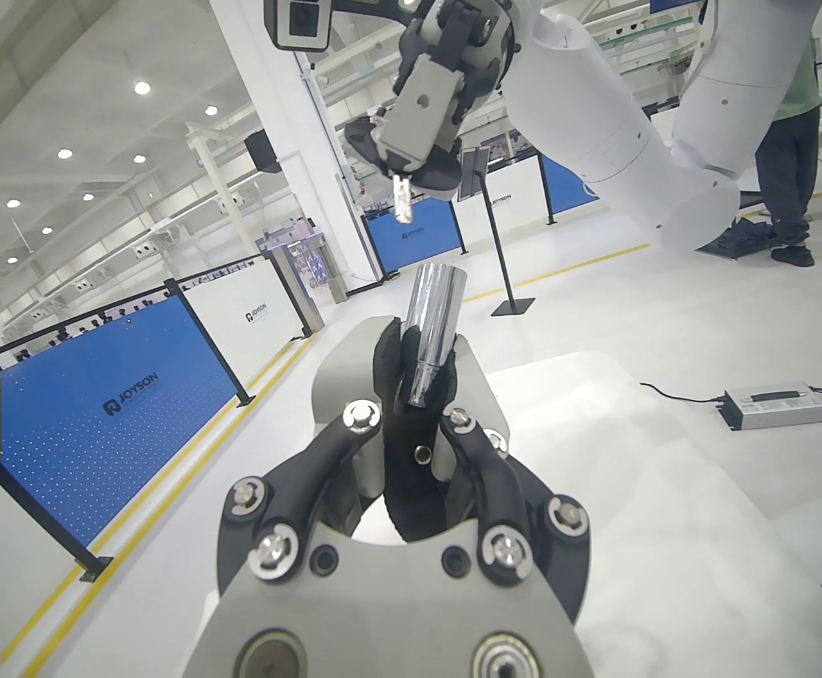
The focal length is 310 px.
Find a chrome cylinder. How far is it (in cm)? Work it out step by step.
Location: (438, 293)
Edge pixels: (416, 405), (443, 264)
Size in the image = sqrt((443 - 416)**2 + (405 - 264)**2) = 144 px
True size ~ 5.1 cm
Depth = focal length * true size / size in the image = 310 * 5.1 / 144 = 11.0 cm
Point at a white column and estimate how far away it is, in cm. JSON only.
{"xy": [295, 121], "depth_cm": 409.3}
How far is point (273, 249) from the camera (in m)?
3.657
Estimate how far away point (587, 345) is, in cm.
169.6
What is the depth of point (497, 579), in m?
0.056
